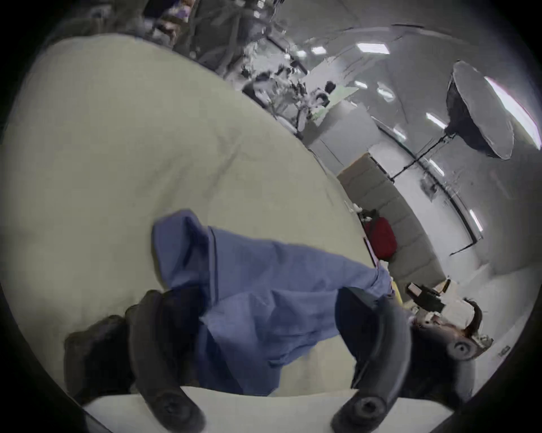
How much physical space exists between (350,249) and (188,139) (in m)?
0.463

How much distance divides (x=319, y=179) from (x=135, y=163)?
624 millimetres

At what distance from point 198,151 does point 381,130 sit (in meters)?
8.884

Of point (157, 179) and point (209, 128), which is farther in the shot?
point (209, 128)

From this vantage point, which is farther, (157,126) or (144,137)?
(157,126)

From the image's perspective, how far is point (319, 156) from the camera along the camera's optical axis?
319.1cm

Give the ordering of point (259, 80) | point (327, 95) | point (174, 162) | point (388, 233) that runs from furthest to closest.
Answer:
point (259, 80) > point (327, 95) > point (388, 233) > point (174, 162)

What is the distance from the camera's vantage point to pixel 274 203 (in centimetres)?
23.6

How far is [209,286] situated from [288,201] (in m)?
0.212

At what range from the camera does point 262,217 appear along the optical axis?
0.634ft

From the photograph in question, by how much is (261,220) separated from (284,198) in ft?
0.325

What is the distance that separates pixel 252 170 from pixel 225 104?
28.5cm

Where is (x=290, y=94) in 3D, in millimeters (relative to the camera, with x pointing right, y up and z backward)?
(418, 2697, -2851)

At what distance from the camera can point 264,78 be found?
273.8 centimetres

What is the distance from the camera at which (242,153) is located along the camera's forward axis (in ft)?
0.830

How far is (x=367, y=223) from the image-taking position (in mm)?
861

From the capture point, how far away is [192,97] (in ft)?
0.809

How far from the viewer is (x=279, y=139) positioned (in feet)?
1.770

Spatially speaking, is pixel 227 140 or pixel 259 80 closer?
pixel 227 140

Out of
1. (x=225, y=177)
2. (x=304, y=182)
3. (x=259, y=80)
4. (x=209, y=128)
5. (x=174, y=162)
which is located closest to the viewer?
(x=174, y=162)

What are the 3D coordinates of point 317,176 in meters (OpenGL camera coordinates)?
(0.191, 0.168, -0.637)

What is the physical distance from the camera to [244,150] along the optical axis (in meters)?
0.268

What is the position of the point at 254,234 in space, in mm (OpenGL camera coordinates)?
(-18, -19, -164)
